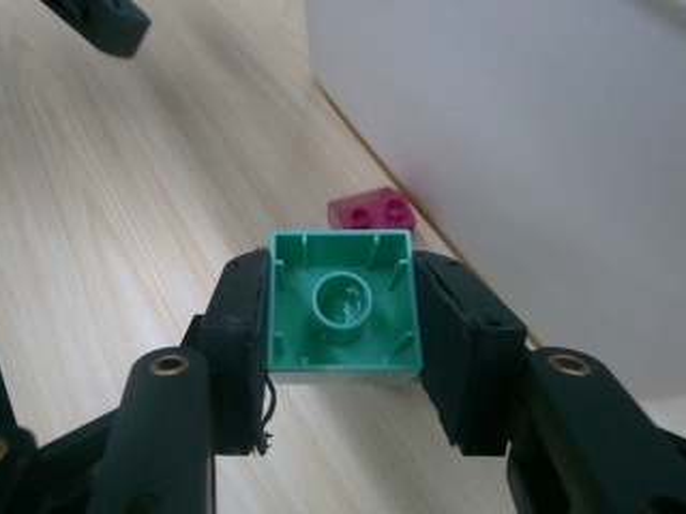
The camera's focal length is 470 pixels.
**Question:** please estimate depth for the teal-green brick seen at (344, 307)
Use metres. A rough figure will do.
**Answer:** 0.10 metres

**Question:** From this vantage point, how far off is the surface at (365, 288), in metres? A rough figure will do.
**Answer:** 0.09 metres

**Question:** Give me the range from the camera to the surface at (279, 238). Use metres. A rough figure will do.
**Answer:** 0.10 metres

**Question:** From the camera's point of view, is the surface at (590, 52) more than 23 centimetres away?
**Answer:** nope

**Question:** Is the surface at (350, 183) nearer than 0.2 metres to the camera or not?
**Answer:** nope

